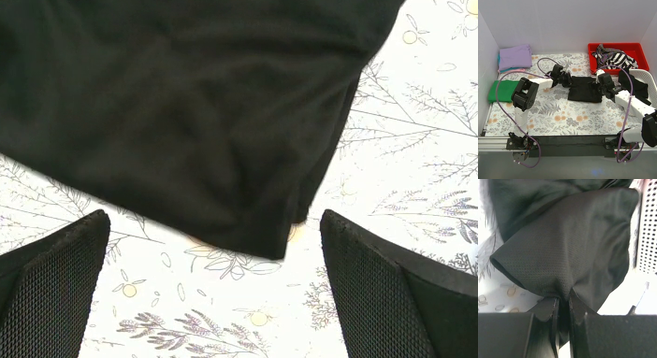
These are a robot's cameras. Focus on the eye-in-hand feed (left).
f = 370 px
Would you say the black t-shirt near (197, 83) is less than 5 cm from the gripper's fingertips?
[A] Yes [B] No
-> [B]
